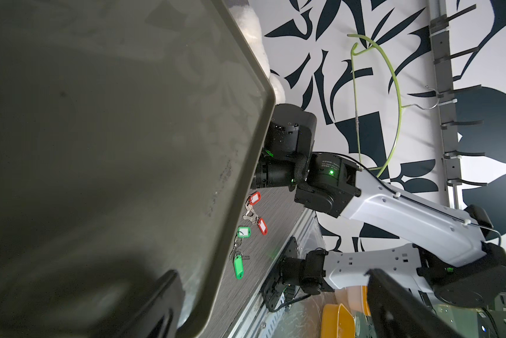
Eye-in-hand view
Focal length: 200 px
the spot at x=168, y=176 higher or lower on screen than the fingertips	higher
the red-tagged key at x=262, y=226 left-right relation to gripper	left
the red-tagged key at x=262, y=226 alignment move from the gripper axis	2.1 cm to the left, then 26.8 cm down
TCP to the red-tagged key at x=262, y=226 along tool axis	33.6 cm
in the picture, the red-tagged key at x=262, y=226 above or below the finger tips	above
